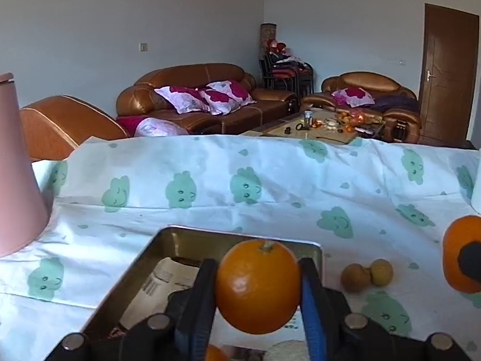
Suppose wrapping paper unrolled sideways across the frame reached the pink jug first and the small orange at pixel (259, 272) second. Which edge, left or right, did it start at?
Left
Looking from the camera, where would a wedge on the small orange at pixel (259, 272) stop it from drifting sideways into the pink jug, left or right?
Left
